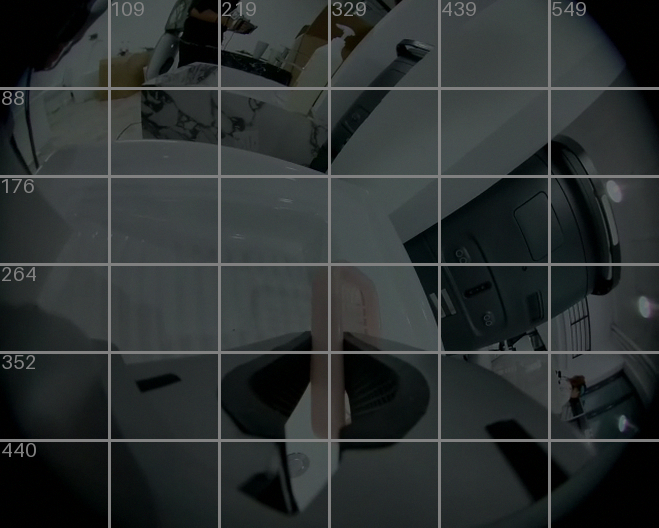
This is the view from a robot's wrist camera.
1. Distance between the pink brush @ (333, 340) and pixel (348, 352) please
1.3 cm
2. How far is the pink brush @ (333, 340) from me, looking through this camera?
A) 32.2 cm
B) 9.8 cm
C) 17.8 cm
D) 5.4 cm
B) 9.8 cm
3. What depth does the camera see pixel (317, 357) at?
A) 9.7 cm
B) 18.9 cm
A) 9.7 cm
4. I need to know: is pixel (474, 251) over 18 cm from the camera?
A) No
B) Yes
B) Yes
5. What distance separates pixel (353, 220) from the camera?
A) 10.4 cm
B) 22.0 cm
B) 22.0 cm
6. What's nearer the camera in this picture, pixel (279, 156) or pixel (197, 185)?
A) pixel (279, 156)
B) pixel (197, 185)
B) pixel (197, 185)
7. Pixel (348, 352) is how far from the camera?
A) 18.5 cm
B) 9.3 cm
B) 9.3 cm
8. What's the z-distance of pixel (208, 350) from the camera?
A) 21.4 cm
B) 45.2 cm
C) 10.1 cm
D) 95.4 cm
C) 10.1 cm
